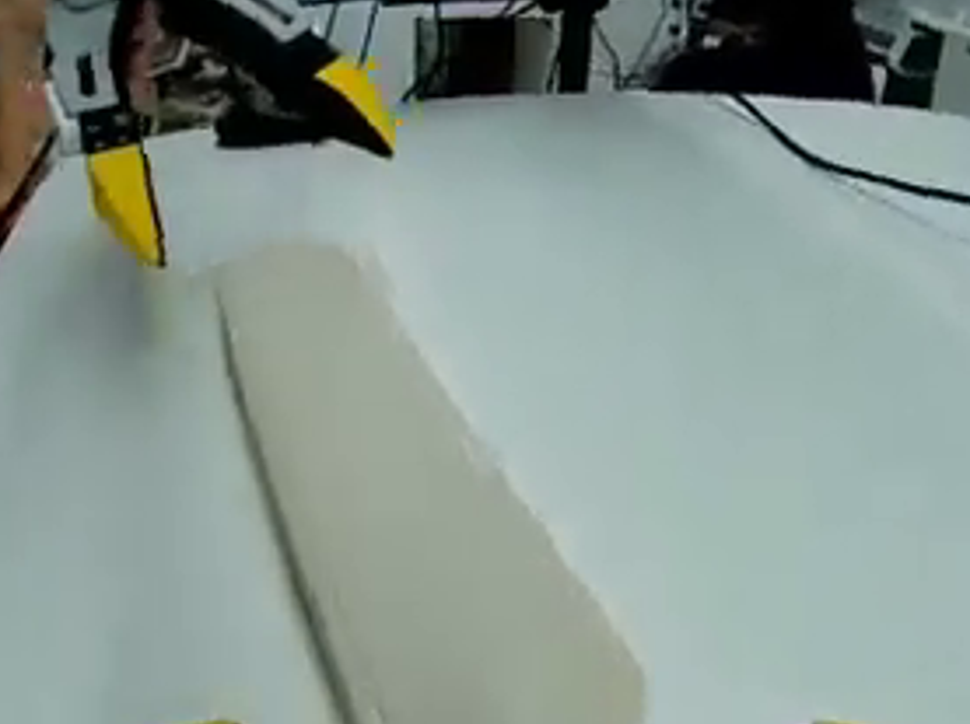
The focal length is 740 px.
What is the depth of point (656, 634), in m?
0.182
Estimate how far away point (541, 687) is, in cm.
16.5
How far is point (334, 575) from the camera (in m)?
0.189
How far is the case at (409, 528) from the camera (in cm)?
21.5
